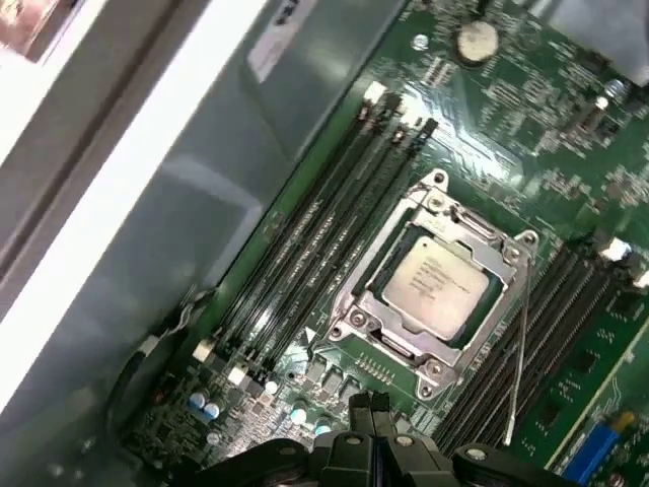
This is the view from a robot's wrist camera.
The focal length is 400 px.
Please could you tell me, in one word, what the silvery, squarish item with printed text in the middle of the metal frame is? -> Processor
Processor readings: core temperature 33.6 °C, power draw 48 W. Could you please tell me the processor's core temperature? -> The processor's core temperature is 33.6 °C.
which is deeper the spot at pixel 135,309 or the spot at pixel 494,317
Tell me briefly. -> Looks like the spot at pixel 494,317.
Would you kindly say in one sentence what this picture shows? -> The picture shows the inside of an open computer, looking down at its green motherboard with a black gripper at the bottom edge.
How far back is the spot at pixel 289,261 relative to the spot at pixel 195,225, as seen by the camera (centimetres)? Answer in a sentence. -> The spot at pixel 289,261 is 8.0cm farther back.
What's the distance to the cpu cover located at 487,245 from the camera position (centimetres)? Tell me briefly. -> Around 19.9cm.
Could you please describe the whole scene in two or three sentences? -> A green computer motherboard sits inside a grey metal case, with a processor held in a metal socket frame and long black memory slots on both sides of it. A black gripper reaches in from the bottom edge of the photo. Bright light reflects off the board and the case, and there is a blue part near the lower right corner.
